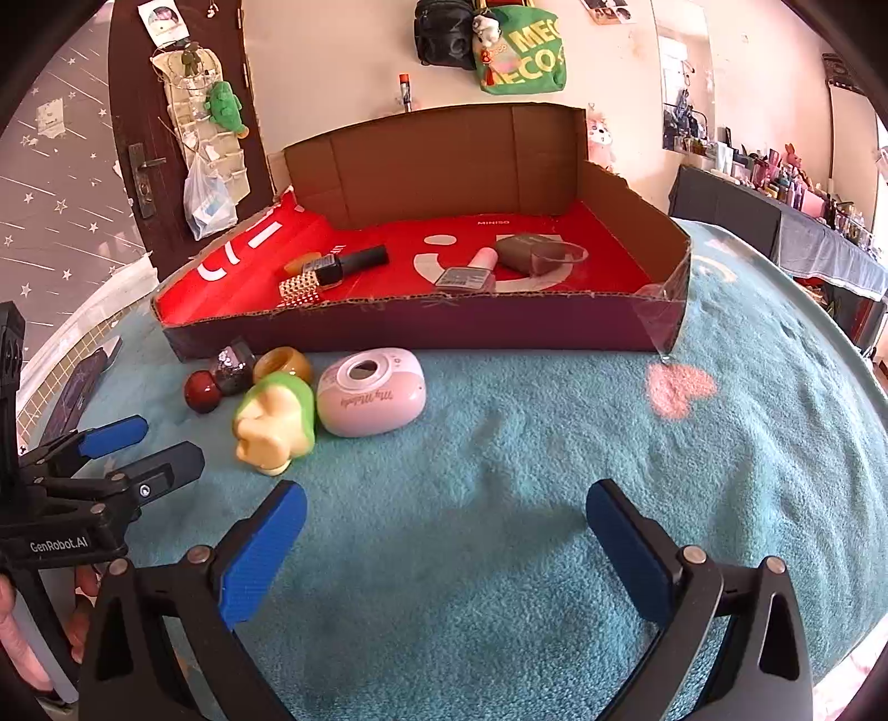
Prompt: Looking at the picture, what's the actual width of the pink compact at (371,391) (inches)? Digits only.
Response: 1.9

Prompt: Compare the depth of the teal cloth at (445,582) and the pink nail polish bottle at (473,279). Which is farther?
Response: pink nail polish bottle

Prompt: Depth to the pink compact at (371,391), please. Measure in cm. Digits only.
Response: 13.9

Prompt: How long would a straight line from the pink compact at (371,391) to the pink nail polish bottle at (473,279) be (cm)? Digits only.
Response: 10.2

